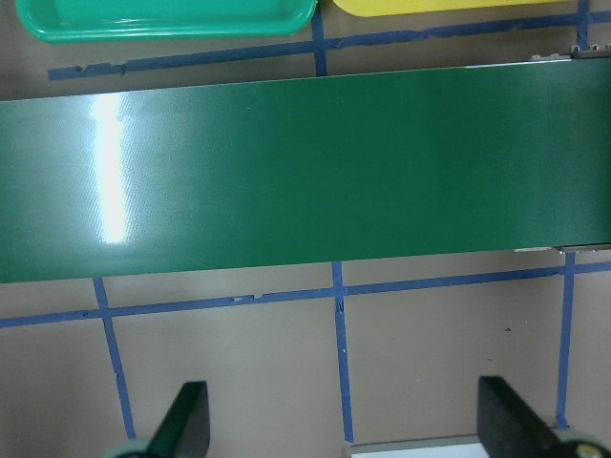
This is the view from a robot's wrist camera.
### How far into the scene is point 588,351, counting from the camera? (Unit: mm) Roughly is fine. Format: JSON
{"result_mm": 478}

### How much distance lies between point 582,237 and point 432,115, point to point? (Unit: mm) Roughly is fine. Format: JSON
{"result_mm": 164}

### Estimate depth: point 211,422. (Unit: mm) Roughly is fine. Format: JSON
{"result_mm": 499}

